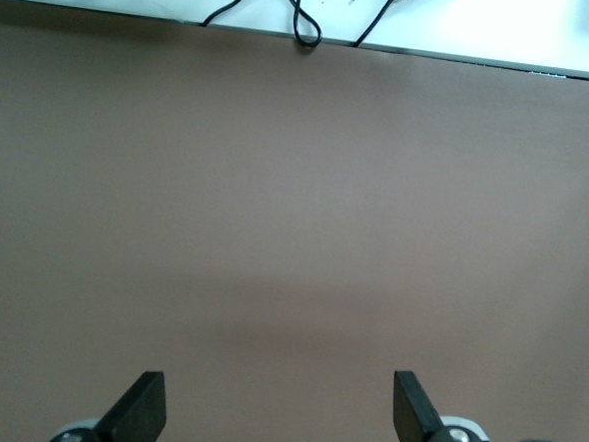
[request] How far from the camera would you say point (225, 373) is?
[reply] Estimated at 56.8cm.
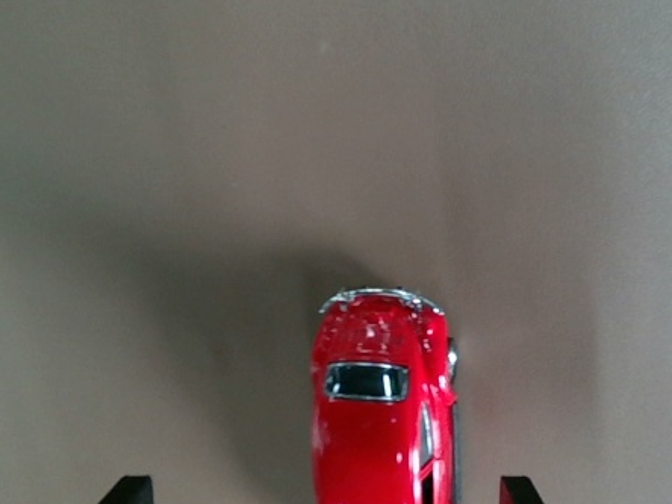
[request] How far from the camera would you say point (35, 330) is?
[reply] Estimated at 24.2cm.
